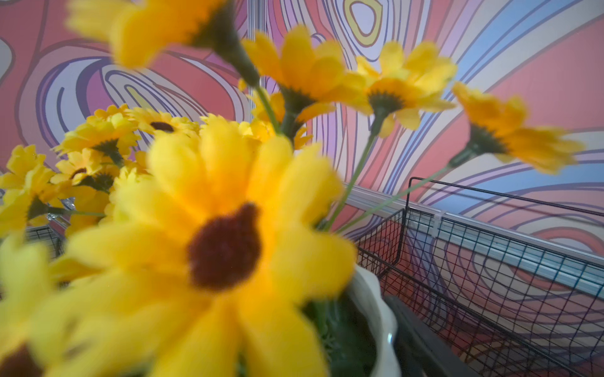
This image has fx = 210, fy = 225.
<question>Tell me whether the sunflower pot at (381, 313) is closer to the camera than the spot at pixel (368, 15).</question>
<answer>Yes.</answer>
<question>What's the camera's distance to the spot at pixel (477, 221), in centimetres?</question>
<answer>About 28.2 cm from the camera.</answer>
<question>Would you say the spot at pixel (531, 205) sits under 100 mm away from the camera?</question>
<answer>No.</answer>
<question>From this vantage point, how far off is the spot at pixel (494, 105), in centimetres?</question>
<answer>Estimated at 8.7 cm.</answer>
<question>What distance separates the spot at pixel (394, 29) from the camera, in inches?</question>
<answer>Estimated at 12.9 in.</answer>
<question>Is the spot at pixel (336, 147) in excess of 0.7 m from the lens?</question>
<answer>No.</answer>
